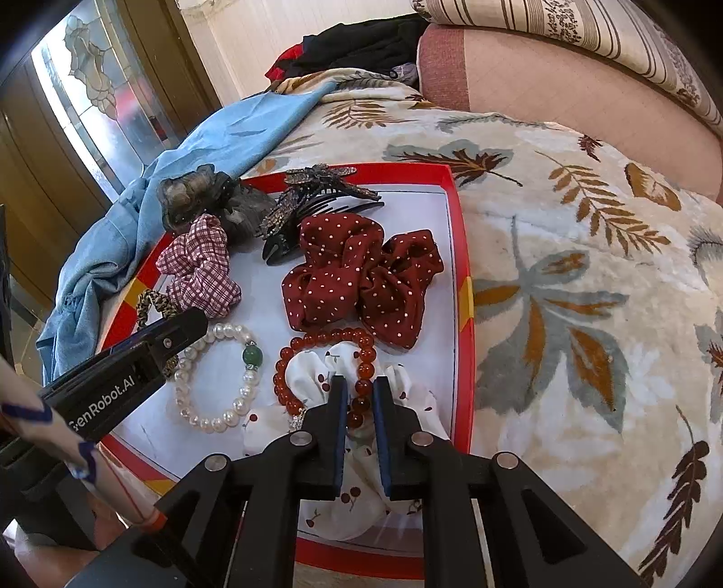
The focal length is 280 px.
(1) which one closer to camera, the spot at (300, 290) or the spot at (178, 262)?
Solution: The spot at (300, 290)
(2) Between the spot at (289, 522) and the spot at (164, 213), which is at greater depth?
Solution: The spot at (164, 213)
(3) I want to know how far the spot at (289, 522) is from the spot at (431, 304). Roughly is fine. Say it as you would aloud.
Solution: Fourteen centimetres
